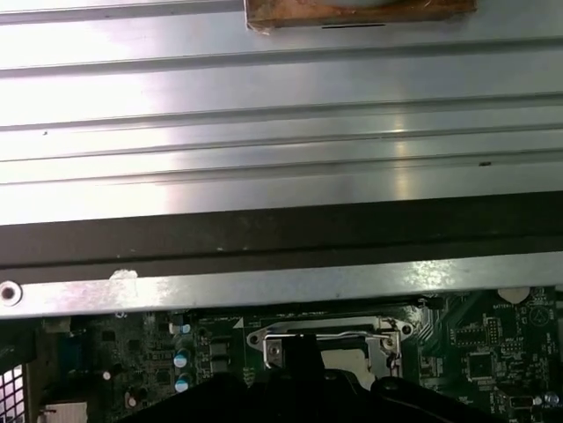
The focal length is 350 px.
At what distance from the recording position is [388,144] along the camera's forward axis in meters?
0.250

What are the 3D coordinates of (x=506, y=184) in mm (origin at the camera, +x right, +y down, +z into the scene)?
(166, -22, 254)

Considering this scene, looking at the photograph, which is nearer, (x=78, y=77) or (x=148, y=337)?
(x=148, y=337)

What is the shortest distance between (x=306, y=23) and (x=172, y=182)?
0.146 meters

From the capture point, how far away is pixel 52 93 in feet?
0.796

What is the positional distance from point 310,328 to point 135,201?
0.490ft

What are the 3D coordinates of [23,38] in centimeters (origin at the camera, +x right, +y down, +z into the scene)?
(-18.1, -12.5, 24.4)

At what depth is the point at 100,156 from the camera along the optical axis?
245 millimetres

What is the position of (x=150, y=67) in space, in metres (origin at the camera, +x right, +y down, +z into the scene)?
(-0.091, -0.104, 0.244)

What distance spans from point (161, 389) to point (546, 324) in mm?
243

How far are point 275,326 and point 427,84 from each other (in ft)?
0.640

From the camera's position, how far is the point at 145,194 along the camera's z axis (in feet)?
0.820

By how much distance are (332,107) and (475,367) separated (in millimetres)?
192

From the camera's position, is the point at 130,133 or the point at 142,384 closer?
the point at 142,384

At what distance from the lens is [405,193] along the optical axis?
0.252 metres

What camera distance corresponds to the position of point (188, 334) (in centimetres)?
21.5

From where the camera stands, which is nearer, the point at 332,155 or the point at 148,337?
the point at 148,337

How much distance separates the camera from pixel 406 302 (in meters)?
0.213

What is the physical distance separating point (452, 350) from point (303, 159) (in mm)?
157

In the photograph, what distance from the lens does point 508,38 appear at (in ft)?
0.798

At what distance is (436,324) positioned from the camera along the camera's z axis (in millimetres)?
216
